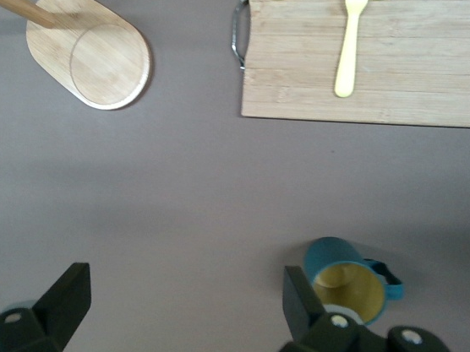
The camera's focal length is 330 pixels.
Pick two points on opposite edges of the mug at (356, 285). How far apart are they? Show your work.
Physical size ≈ 10.8 cm
Edge pixels: (305, 255), (385, 303)
Size in the image = √((385 − 305)² + (303 − 255)²) = 93 px
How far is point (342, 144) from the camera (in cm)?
45.0
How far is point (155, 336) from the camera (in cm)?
52.1
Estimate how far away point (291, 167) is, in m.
0.464
